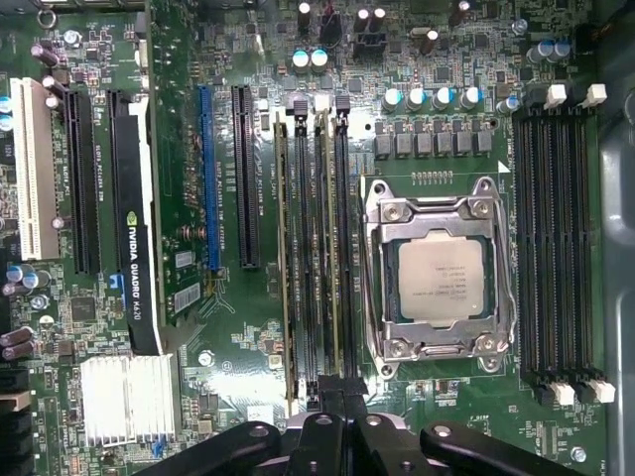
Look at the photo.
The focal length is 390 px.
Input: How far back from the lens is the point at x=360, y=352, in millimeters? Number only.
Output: 204
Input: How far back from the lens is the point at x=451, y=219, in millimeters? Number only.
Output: 198
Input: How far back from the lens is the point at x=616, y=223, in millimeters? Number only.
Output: 202
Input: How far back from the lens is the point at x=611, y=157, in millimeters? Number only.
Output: 204
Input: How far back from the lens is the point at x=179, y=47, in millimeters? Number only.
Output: 156
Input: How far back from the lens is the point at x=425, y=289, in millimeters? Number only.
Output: 197
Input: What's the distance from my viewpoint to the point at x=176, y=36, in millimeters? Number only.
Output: 153
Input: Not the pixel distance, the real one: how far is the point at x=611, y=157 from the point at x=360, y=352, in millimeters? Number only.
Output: 167
